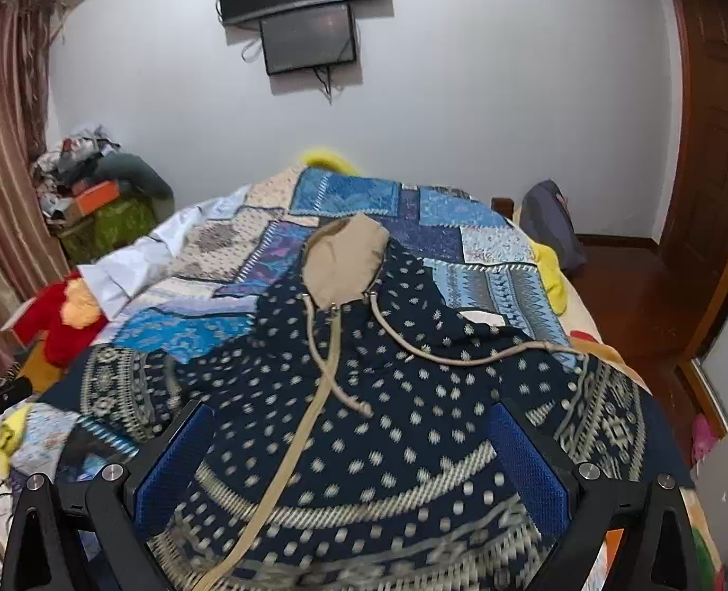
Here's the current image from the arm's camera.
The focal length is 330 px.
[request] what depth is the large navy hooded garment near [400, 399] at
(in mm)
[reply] 308
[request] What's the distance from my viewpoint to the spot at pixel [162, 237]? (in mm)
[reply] 757
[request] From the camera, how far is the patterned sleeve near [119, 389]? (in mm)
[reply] 355
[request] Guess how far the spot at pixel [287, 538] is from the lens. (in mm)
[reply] 194
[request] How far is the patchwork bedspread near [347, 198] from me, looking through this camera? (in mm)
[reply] 758
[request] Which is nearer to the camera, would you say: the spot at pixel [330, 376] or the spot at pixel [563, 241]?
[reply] spot at pixel [330, 376]
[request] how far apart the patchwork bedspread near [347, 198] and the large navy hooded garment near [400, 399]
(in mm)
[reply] 566
